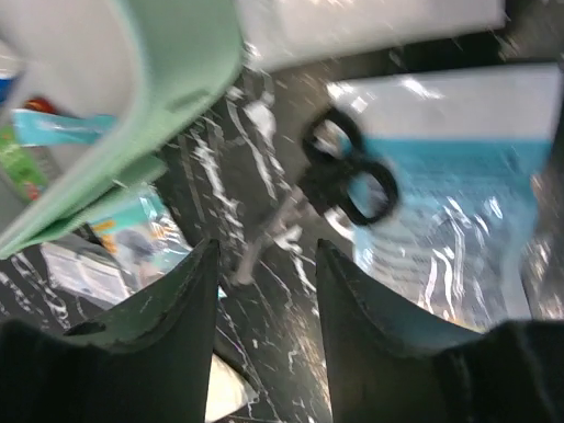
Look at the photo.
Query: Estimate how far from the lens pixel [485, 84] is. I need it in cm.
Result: Approximately 17.8 centimetres.
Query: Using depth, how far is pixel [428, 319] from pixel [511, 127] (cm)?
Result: About 12.8 centimetres, straight-line.
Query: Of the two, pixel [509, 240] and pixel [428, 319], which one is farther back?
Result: Probably pixel [509, 240].
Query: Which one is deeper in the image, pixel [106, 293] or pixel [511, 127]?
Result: I think pixel [106, 293].
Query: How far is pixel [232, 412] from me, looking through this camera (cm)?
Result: 39.3 centimetres.
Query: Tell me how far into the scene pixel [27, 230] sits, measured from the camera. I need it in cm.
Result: That's 21.9 centimetres.
